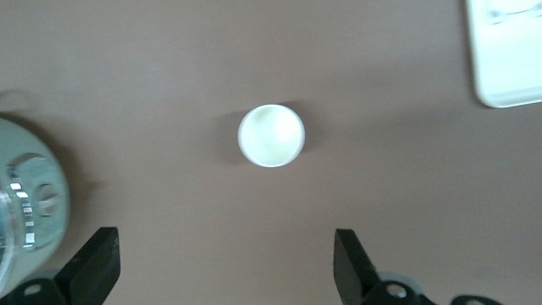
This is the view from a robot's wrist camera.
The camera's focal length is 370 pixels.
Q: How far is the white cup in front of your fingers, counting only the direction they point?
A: Approximately 34.4 cm
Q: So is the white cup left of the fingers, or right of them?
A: Right
